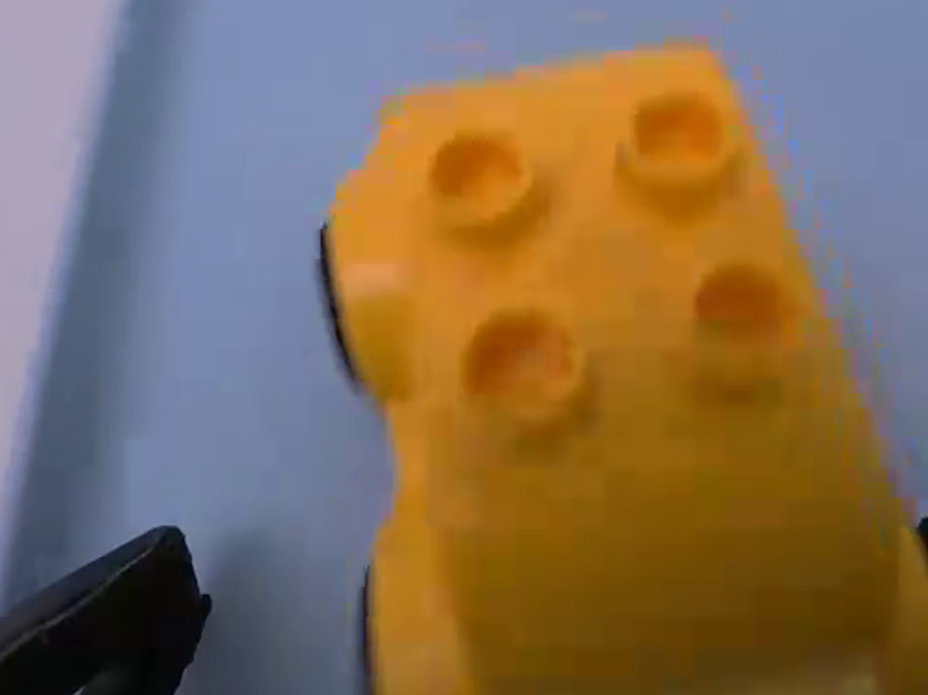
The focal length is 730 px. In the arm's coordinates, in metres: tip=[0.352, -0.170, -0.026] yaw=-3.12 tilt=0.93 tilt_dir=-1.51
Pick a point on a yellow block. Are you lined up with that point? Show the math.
Yellow block: at (645, 526)
Going straight down, the gripper lands at: (551, 565)
Offset right in the image ~ 0.010 m
Offset up in the image ~ -0.001 m
Image right, in the arm's axes = (cos(yaw), sin(yaw)) = (cos(-3.12), sin(-3.12)) = (-1.000, -0.022)
Image up, in the arm's axes = (-sin(yaw), cos(yaw)) = (0.022, -1.000)
Move = offset right * image right + offset up * image up = 0.010 * (-1.000, -0.022) + (-0.001) * (0.022, -1.000) = (-0.010, 0.001) m
New position = tip + move = (0.352, -0.170) + (-0.010, 0.001) = (0.342, -0.169) m
Distance to move = sqrt((-0.010)**2 + 0.001**2) = 0.010 m
Lined up (within 0.02 m)? 0.010 < 0.02, so yes
